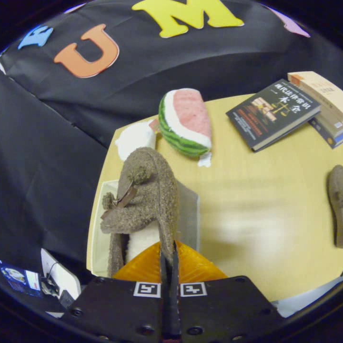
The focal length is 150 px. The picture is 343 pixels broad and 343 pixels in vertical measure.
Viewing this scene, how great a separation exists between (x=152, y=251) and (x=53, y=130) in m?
0.998

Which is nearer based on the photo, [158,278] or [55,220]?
[158,278]

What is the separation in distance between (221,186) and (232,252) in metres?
0.200

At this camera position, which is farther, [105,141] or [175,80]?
[105,141]

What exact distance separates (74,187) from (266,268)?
1.095m

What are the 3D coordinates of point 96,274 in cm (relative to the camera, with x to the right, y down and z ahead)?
(-17.0, 26.1, 23.3)

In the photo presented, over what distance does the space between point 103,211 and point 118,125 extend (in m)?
0.696

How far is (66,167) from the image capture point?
82.2cm

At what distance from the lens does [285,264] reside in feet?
0.668

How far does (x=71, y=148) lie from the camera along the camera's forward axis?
83.4 centimetres

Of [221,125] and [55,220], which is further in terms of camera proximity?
[55,220]

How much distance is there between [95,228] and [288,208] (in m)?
0.453

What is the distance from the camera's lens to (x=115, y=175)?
1.979 feet

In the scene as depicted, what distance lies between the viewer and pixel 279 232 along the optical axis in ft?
0.840

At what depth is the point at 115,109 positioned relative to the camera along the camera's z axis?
0.740 meters

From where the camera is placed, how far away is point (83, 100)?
66.1 centimetres

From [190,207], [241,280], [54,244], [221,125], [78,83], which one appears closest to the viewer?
[241,280]

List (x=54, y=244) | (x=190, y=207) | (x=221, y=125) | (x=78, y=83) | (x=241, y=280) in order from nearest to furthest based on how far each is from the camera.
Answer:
(x=241, y=280) < (x=190, y=207) < (x=221, y=125) < (x=78, y=83) < (x=54, y=244)

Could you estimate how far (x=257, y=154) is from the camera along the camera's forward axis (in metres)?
0.377

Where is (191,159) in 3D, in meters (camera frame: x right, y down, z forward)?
(0.061, -0.043, 0.472)

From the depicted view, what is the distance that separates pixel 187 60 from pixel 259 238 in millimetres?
738

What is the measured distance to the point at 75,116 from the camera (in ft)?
2.498

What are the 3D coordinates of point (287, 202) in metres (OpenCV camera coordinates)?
(0.276, 0.083, 0.279)
